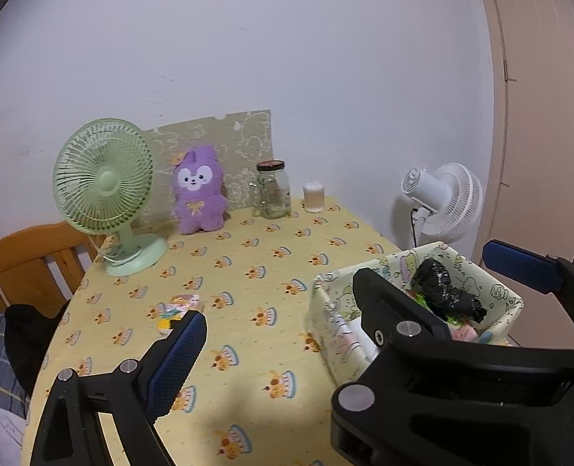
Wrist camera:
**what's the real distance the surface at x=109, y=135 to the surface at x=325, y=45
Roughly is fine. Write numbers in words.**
Twenty-four inches.

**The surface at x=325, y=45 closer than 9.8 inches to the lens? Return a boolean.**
False

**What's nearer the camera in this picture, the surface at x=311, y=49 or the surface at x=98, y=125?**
The surface at x=98, y=125.

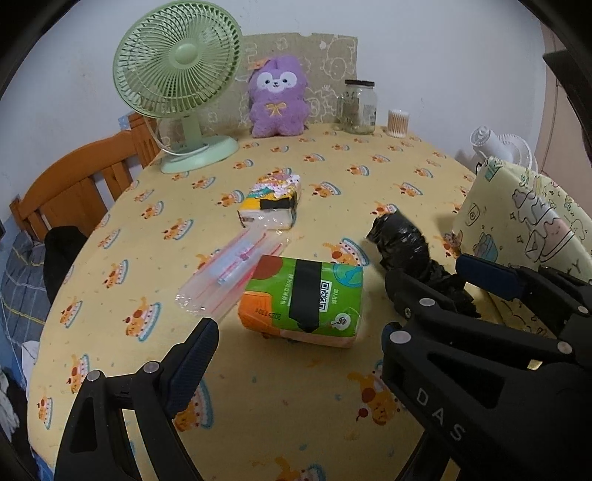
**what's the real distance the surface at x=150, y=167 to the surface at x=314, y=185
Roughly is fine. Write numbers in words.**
Fifteen inches.

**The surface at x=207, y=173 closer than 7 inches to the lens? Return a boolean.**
False

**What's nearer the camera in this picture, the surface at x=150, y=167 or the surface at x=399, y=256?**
The surface at x=399, y=256.

